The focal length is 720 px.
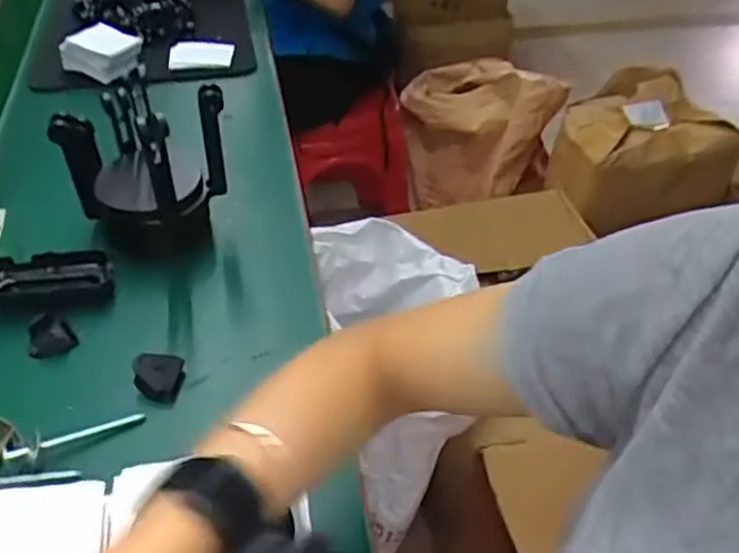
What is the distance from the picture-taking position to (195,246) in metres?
0.662

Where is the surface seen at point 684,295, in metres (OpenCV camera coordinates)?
(0.112, 0.007, 0.258)

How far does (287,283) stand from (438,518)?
0.539 m

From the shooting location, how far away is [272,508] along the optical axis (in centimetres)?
35.7

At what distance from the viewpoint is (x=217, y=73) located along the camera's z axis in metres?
0.905

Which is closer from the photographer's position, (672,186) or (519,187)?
(672,186)

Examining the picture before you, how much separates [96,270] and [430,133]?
1.018 meters

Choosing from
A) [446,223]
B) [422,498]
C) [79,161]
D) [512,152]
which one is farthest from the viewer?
[512,152]

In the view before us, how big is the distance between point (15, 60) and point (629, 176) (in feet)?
3.340

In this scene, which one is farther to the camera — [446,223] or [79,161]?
[446,223]

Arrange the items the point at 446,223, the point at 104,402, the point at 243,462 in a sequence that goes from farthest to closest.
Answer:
the point at 446,223 > the point at 104,402 > the point at 243,462

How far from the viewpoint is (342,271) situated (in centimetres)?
112.6

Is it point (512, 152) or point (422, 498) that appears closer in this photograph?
point (422, 498)

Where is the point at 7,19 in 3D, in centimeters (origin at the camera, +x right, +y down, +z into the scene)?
(-56.3, -39.9, 109.6)

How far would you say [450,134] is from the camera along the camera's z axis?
1558mm

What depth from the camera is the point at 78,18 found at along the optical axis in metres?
1.039

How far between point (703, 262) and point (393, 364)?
0.626 feet

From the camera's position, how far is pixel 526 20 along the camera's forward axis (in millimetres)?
2341

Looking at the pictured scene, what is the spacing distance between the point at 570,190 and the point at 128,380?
2.990 feet

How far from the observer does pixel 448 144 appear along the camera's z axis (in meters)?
1.611

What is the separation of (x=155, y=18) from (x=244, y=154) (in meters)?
0.345

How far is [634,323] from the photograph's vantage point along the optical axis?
10.79 inches

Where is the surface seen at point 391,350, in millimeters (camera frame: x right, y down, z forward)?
(13, 42, 407)
